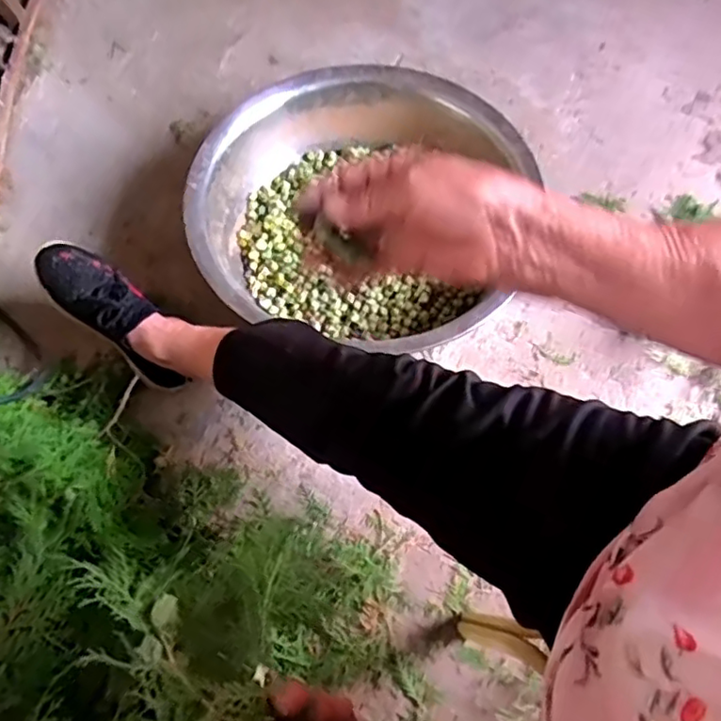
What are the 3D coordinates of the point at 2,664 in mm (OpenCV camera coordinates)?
(-324, 276, 549)

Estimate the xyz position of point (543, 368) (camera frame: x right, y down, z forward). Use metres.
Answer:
(0.249, 0.011, 0.826)

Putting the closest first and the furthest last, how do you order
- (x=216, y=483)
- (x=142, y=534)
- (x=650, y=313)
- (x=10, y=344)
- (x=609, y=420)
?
(x=650, y=313) < (x=609, y=420) < (x=142, y=534) < (x=216, y=483) < (x=10, y=344)

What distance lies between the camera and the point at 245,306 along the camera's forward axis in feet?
2.33

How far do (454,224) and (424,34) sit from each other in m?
0.92

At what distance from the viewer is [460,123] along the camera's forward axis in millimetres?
844

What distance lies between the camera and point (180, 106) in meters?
1.01

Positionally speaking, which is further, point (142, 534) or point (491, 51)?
point (491, 51)

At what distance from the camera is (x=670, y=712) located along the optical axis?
25.4 cm

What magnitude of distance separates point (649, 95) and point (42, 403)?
1053mm

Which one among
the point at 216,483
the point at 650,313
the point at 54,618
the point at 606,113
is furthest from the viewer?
the point at 606,113

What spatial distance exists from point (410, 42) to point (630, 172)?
45.1 cm

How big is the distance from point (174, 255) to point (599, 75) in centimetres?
77.0

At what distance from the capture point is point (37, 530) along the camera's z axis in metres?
0.60

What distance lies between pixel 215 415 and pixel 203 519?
13.5 centimetres

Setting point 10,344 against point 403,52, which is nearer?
point 10,344

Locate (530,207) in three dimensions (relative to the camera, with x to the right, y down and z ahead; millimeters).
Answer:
(90, -81, 321)

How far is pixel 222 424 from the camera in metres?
0.80

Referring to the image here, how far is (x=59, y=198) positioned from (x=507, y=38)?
0.80 m

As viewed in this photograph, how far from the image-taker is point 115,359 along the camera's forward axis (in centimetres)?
82.9

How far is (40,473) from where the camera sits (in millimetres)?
614

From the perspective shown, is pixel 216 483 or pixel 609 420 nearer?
pixel 609 420

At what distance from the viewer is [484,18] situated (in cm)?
110.2
